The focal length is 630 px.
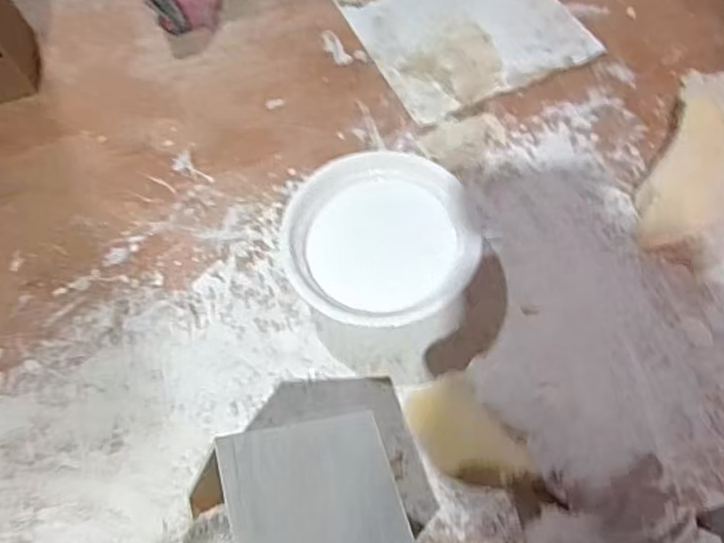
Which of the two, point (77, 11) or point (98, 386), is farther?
point (77, 11)

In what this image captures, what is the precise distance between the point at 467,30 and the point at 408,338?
36.1cm

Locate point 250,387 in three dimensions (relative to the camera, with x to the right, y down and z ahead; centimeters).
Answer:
(-9.5, 9.9, 56.1)

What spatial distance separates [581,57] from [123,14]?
55.8 cm

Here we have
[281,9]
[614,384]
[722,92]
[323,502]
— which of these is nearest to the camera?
[323,502]

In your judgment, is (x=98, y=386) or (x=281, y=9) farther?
(x=281, y=9)

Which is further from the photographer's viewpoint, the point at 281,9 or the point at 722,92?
the point at 281,9

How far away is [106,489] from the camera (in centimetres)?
53.5

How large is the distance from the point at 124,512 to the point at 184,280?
205 millimetres

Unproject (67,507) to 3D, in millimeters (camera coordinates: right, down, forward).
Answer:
(-236, 189, 532)

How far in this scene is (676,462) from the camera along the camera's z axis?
19.85 inches

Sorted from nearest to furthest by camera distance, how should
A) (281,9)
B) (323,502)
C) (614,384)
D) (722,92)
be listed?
(323,502)
(614,384)
(722,92)
(281,9)

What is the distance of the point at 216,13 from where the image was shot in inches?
30.12

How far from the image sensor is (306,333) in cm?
57.8

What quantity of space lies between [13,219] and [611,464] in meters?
0.609

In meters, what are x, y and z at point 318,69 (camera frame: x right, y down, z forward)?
(-0.049, -0.233, 0.719)

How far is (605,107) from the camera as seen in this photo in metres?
0.654

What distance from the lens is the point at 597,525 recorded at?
0.306m

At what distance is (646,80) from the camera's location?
677 millimetres

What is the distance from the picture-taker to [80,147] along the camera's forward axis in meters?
0.690

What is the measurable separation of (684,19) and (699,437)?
483 mm

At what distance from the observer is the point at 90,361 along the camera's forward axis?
23.11 inches

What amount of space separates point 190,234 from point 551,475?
1.424 feet
